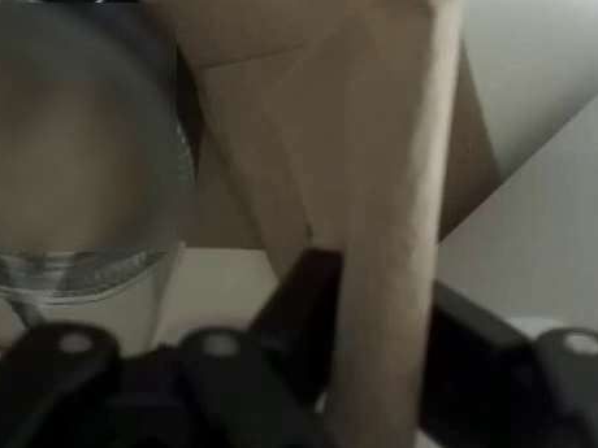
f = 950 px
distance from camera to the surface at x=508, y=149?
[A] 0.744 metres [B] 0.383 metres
B
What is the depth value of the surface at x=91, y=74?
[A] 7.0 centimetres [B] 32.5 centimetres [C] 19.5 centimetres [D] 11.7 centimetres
B
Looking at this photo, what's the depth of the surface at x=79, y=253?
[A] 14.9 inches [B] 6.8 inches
A
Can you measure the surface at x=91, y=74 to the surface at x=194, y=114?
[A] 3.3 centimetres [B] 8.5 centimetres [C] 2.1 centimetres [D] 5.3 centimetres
D
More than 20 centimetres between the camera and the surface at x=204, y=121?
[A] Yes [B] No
A
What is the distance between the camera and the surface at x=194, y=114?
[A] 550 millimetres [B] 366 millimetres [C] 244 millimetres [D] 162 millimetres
B
